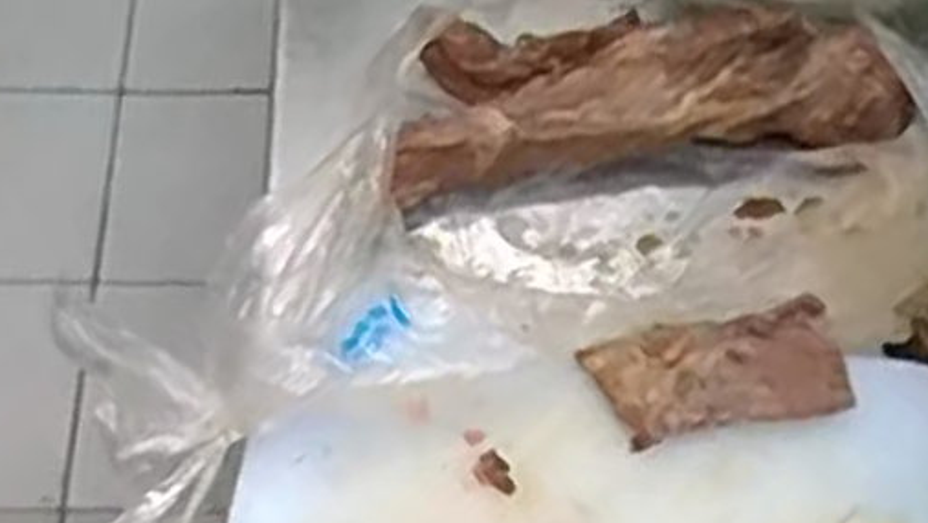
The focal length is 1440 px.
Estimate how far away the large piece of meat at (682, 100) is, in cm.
77.0
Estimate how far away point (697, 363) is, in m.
0.667
